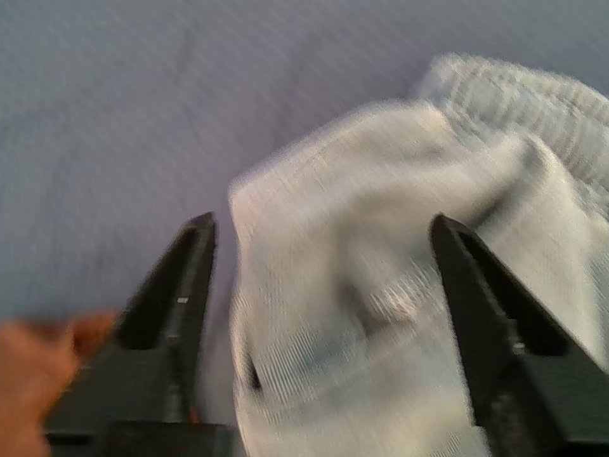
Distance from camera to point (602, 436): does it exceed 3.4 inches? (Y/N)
N.
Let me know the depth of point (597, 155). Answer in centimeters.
14.1 centimeters.
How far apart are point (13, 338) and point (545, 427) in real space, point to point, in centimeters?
17.9 centimeters.
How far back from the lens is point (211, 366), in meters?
0.162 meters.
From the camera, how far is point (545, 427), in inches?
2.4 inches.
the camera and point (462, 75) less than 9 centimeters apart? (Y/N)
N.
